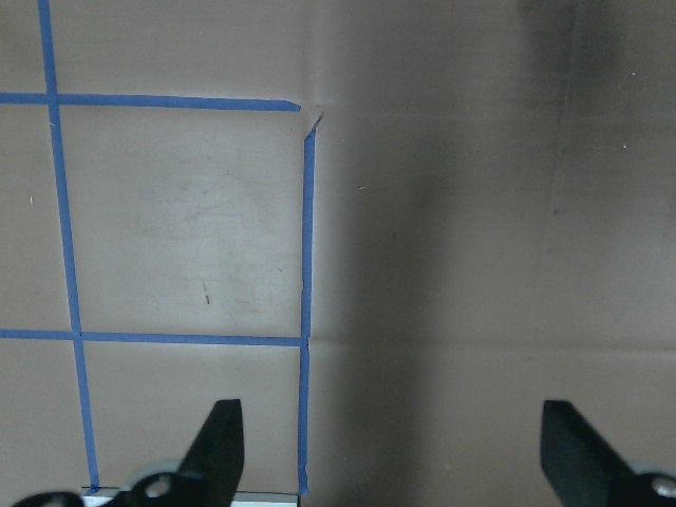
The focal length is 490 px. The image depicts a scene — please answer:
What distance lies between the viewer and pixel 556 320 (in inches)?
20.10

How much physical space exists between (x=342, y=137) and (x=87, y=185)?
25.1 centimetres

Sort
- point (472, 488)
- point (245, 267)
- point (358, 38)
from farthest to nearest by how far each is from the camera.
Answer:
1. point (472, 488)
2. point (245, 267)
3. point (358, 38)

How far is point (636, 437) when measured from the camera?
54.7cm

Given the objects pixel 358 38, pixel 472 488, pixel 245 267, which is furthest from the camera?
pixel 472 488

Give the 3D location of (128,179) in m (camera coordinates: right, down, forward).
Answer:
(-0.205, -0.073, 0.472)

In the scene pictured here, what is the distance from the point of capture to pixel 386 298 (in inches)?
19.81

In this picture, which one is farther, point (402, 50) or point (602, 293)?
point (602, 293)

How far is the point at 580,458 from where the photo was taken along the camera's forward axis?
0.121 meters

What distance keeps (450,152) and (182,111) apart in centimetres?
25.5

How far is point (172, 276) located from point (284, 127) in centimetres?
18.7

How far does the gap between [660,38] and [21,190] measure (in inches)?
24.26

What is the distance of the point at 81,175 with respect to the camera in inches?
18.51

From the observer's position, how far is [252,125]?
0.460 meters

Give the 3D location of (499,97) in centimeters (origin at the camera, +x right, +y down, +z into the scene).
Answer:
(14.7, -14.7, 45.6)

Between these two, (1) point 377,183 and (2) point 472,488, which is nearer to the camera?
(1) point 377,183

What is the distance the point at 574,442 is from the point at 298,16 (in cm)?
41.9

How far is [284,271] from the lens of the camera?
19.51 inches

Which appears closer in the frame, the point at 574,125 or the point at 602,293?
the point at 574,125

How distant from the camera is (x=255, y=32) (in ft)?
1.445

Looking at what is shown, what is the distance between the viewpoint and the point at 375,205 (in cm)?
48.0

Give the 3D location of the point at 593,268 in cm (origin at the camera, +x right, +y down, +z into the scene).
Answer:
(25.6, 1.4, 49.7)

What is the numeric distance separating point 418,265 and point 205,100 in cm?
25.9
